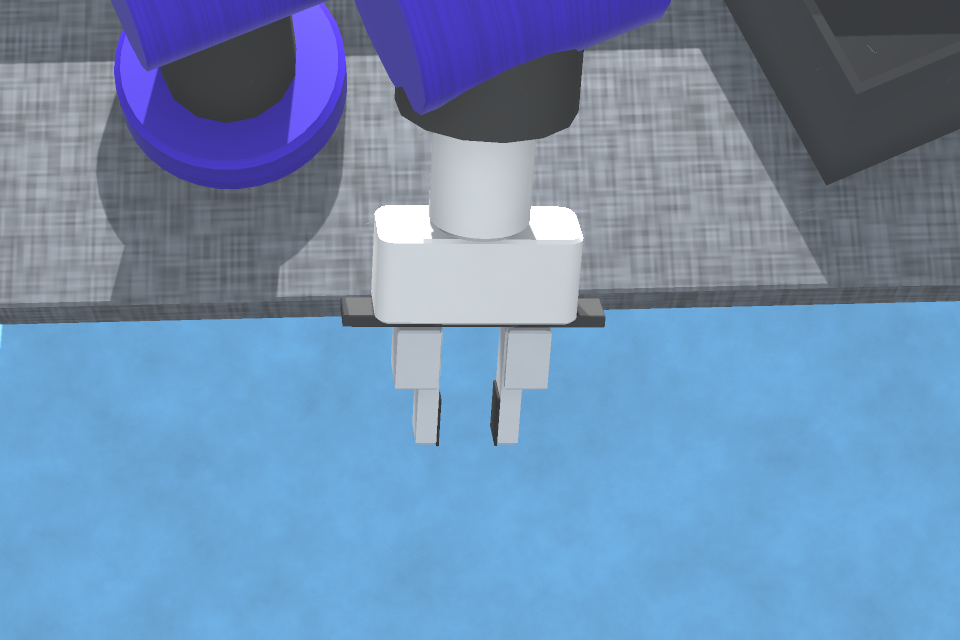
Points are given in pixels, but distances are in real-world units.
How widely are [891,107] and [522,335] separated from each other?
0.38 metres

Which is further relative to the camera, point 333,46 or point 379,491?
point 379,491

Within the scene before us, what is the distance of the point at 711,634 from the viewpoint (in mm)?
2070

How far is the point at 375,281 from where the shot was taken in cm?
111.4

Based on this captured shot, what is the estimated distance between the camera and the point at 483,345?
2.16 m

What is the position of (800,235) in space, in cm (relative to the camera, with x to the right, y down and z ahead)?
(18.7, -4.9, 147.5)

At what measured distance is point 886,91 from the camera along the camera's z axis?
1.39 metres

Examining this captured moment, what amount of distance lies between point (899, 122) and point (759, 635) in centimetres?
72.8

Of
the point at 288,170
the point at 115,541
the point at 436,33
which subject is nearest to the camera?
the point at 436,33

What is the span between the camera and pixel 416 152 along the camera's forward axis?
149.2 centimetres

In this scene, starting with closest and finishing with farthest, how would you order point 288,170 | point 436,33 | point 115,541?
point 436,33, point 288,170, point 115,541

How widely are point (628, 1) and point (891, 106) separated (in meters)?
0.42

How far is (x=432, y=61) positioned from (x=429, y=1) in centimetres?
2.5

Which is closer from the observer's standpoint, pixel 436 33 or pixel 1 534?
pixel 436 33

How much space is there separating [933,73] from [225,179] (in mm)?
407

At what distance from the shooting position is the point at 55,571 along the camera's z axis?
2.08 metres

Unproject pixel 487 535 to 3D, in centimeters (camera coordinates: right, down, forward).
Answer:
(0.6, 17.9, 209.9)

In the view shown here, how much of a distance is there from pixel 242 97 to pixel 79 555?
756 millimetres

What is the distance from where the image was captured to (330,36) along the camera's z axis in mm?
1480

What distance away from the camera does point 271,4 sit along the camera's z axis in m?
1.33

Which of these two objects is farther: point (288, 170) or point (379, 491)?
point (379, 491)

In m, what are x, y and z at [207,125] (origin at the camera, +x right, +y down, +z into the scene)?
(-0.157, -0.112, 1.458)

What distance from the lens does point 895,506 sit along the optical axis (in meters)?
2.11
